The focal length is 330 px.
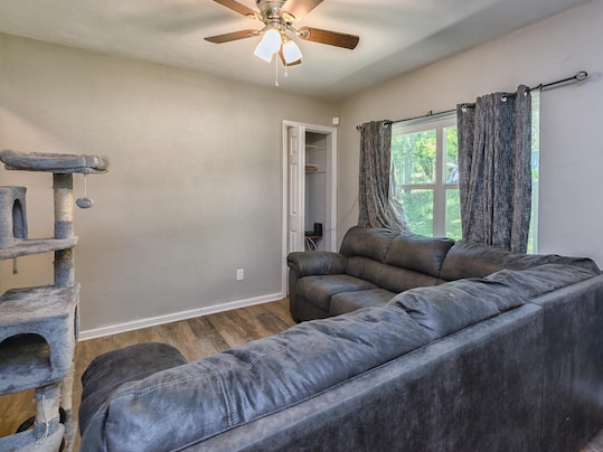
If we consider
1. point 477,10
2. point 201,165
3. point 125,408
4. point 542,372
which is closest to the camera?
point 125,408

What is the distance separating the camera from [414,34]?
2.52 m

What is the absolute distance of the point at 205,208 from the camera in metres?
3.56

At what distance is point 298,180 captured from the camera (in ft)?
13.3

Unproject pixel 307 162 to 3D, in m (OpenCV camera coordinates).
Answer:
(0.09, -0.95, 5.00)

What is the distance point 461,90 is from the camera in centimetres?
283

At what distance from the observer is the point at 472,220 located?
2670 mm

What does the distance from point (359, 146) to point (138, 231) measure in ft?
8.49

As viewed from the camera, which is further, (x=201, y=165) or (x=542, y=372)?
(x=201, y=165)

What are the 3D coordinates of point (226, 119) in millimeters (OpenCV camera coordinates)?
(-810, -1160, 3626)

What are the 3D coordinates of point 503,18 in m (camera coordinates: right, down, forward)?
(1.41, -1.44, 2.26)

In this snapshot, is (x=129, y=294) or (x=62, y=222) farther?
(x=129, y=294)

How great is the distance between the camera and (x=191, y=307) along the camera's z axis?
3.53 meters

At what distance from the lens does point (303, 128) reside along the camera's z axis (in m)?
4.07

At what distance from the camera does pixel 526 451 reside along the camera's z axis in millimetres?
1257

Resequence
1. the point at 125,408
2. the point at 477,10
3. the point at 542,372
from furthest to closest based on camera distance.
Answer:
the point at 477,10 > the point at 542,372 > the point at 125,408

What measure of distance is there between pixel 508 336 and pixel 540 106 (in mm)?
1966

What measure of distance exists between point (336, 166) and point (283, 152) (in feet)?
2.57

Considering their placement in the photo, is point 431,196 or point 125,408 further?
point 431,196

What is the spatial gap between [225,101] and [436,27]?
2.18m

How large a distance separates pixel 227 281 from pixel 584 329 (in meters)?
3.09

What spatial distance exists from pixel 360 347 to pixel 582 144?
2.25 m

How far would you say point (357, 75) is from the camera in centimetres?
343
